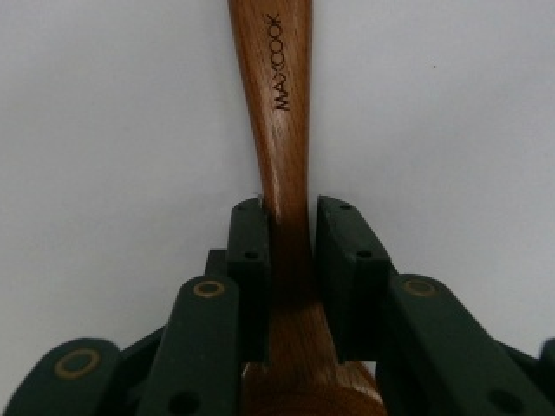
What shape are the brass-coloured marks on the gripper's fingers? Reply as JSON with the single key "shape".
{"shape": "ring"}

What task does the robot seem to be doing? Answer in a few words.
Grasping a wooden utensil

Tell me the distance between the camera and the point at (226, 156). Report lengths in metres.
The camera is 0.110 metres from the point at (226, 156).

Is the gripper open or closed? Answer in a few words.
Mostly closed, around an object

